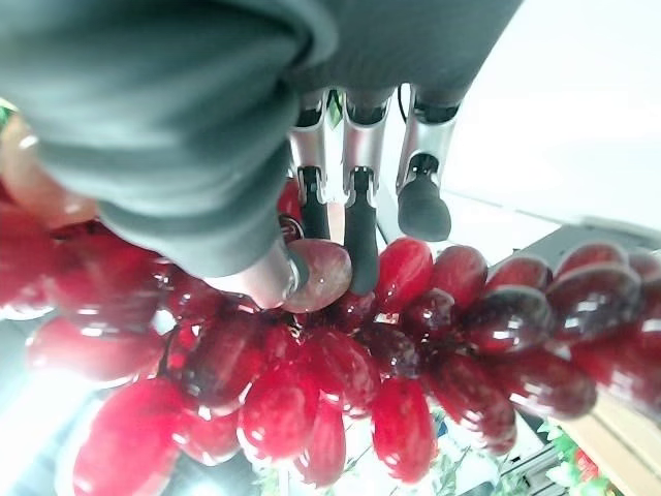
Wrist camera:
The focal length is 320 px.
Which is closer to where the photo was taken from, the point at (82, 470) or the point at (400, 45)?
The point at (400, 45)
Which is closer to where the photo was taken from, the point at (105, 257) or the point at (539, 258)?
The point at (105, 257)
Estimate the distance that separates the point at (295, 406) and the point at (82, 470).
2.3 inches
What's the depth to the point at (295, 406)?
3.9 inches
What's the z-distance of the point at (101, 280) from the camera?
3.7 inches
need distance the point at (105, 257) to the point at (400, 45)
3.7 inches
What's the camera's distance to the point at (187, 352)?
4.2 inches
